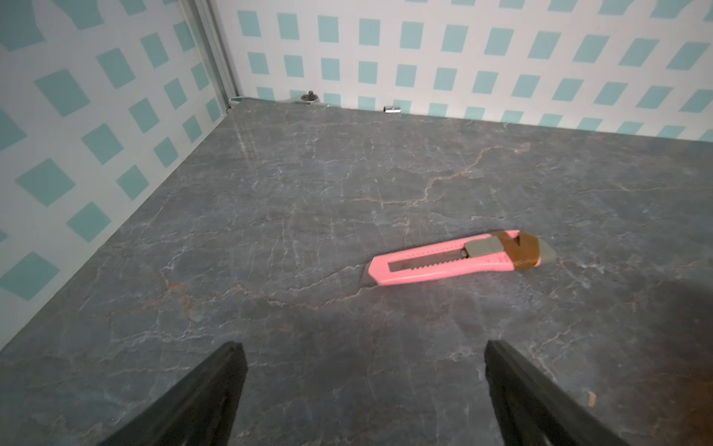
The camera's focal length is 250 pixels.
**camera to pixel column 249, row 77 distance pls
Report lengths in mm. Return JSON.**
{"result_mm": 421}

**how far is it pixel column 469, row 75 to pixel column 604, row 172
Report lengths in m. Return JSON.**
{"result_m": 0.213}

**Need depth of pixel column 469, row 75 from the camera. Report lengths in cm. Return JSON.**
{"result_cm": 37.7}

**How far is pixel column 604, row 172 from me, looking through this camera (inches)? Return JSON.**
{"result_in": 11.8}

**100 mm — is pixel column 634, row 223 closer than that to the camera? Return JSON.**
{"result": false}

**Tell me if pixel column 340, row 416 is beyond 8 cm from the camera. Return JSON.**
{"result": true}

